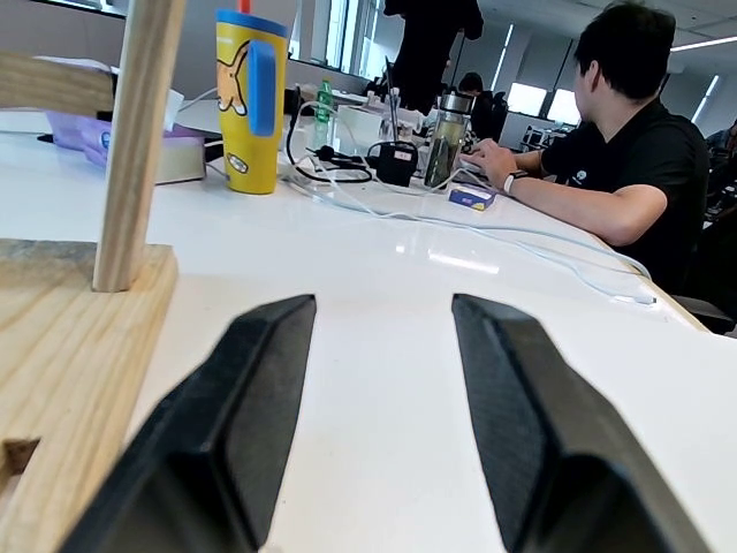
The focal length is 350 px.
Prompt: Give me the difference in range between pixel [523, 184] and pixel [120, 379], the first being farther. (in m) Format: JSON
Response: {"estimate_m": 0.647}

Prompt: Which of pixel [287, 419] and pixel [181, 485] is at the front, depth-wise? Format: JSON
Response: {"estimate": "pixel [181, 485]"}

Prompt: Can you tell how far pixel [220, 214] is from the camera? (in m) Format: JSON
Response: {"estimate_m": 0.423}

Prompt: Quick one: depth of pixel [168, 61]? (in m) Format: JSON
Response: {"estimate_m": 0.181}

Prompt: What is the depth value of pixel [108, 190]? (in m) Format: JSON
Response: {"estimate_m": 0.196}

